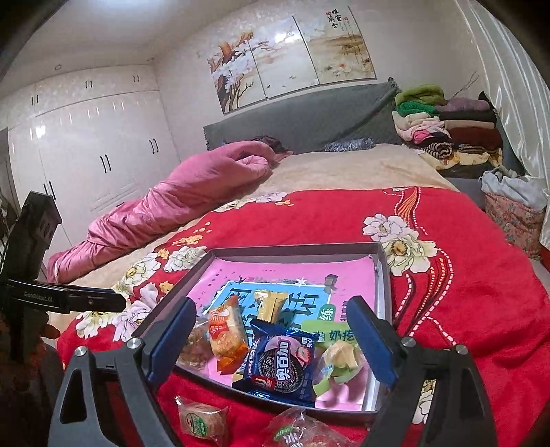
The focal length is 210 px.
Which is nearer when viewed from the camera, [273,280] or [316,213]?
[273,280]

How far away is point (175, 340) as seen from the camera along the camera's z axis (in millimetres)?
83

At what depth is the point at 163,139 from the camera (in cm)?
247.3

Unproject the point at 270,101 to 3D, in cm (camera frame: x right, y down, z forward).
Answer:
(-2.3, -154.4, 197.4)

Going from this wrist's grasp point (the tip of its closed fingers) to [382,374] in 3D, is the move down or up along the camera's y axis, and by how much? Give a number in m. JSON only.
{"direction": "down", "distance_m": 0.017}

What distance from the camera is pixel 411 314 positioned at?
0.573 feet

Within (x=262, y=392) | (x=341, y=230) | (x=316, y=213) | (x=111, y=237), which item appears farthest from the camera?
(x=111, y=237)

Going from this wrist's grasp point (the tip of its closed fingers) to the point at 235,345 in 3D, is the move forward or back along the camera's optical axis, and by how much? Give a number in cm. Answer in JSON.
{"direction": "forward", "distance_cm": 6.4}

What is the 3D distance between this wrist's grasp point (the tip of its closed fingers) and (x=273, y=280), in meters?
0.183

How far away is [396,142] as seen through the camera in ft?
4.933

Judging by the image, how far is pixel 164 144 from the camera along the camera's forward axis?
2.487 meters

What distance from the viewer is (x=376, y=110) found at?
1.478 meters

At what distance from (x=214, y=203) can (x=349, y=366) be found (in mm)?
842

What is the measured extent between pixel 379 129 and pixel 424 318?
6.308 feet

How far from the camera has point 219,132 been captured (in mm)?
2207

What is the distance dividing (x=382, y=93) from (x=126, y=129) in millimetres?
2926

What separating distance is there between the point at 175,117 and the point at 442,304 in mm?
3304

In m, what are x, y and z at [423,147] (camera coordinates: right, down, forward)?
(1.059, -0.654, 1.098)

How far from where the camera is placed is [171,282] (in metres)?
0.351

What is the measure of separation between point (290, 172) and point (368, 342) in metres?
1.104

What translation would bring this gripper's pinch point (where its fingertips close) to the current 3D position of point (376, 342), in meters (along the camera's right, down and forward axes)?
(0.043, 0.007, -0.054)

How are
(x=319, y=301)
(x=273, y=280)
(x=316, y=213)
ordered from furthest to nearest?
(x=316, y=213) → (x=273, y=280) → (x=319, y=301)

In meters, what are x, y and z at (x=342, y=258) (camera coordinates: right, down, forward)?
(0.103, 0.026, 0.298)

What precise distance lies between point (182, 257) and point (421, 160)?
1.074 meters

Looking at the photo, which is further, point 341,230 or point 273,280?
point 341,230

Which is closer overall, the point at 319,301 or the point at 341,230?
the point at 319,301

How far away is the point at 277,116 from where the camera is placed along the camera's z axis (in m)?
1.899
